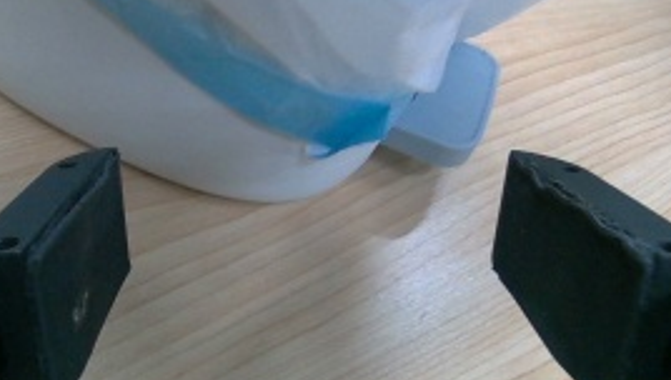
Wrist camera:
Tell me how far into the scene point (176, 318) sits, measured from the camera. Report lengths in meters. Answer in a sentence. In this image, the depth of point (176, 318) is roughly 0.152 meters.
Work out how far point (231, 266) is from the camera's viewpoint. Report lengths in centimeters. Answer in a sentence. Point (231, 266) lies at roughly 16.8 centimeters from the camera.
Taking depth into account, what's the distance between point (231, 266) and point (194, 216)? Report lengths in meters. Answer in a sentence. Point (231, 266) and point (194, 216) are 0.022 meters apart.
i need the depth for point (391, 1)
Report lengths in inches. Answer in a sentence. The range from the camera to point (391, 1) is 3.8 inches.
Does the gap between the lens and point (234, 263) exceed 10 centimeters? yes
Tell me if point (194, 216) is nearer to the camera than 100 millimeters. no
